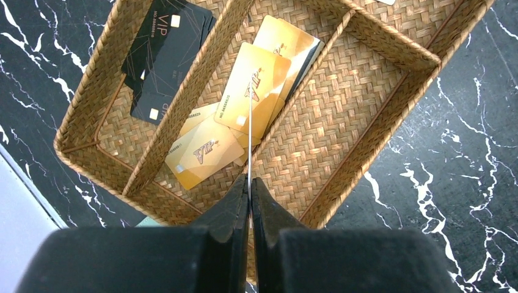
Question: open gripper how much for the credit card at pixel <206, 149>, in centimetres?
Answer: Something like 5.3 centimetres.

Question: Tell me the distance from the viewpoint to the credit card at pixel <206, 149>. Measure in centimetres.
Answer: 29.0 centimetres from the camera.

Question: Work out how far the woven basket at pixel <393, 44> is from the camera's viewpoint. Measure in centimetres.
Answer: 21.7 centimetres.

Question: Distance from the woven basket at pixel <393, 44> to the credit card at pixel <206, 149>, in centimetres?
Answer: Just about 20.3 centimetres.

